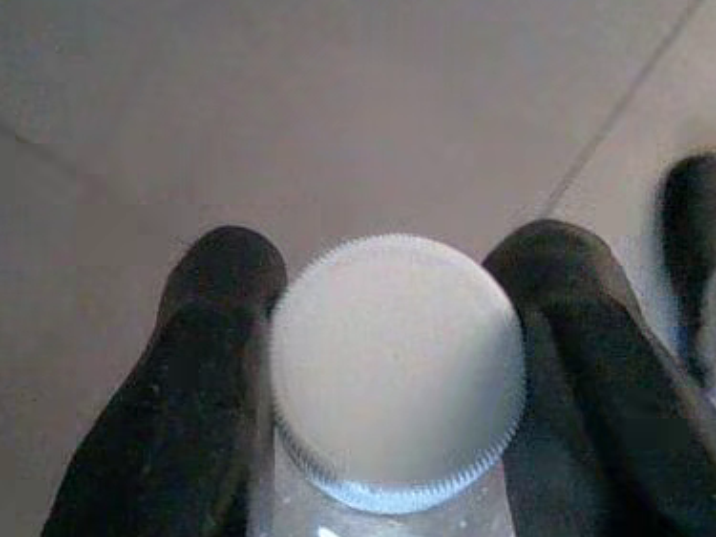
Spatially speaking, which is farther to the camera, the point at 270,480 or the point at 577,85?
the point at 577,85

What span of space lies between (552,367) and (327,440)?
2.3cm

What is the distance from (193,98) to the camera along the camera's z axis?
62.3 centimetres

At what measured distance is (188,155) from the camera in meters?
0.636

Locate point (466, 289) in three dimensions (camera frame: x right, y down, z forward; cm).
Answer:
(1.2, 0.2, 8.4)

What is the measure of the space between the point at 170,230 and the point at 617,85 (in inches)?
14.75

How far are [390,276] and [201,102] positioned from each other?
0.569m

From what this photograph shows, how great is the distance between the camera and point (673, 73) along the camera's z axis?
569 millimetres

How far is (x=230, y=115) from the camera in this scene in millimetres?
621

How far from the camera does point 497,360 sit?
81 millimetres

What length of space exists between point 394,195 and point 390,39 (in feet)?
0.397

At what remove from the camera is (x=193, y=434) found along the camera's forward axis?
0.062 m

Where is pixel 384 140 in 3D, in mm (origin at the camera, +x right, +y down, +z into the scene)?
(21, -101, 609)

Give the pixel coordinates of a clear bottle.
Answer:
(394, 488)

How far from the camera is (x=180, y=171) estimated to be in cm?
64.1

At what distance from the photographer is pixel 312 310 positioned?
3.27 inches
